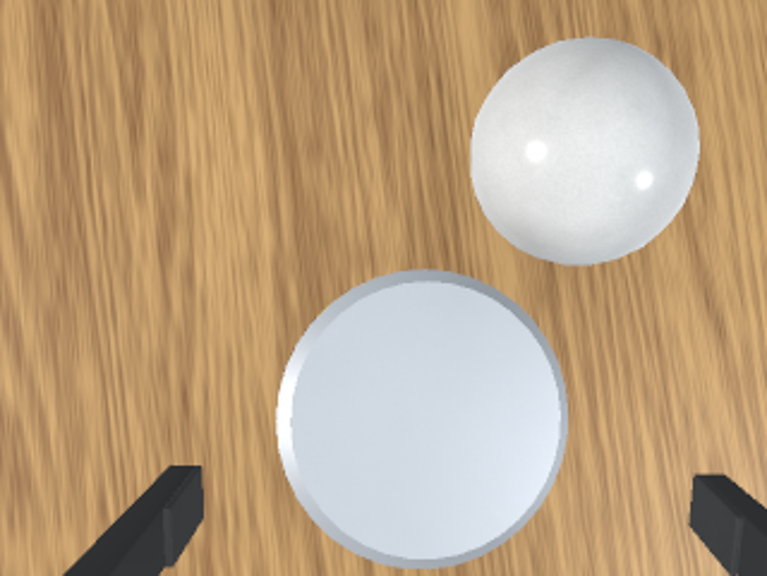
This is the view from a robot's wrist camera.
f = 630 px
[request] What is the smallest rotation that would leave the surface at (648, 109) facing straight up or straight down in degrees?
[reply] About 9°.
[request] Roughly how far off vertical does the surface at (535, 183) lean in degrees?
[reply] About 38°.
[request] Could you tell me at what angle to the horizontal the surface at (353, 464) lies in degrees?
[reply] About 0°.
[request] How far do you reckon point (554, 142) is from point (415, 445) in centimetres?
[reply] About 8.9 cm.
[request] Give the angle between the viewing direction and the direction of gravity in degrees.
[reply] About 8°.
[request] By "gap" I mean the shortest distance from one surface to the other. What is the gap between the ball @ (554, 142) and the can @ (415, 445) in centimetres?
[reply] About 1.5 cm.
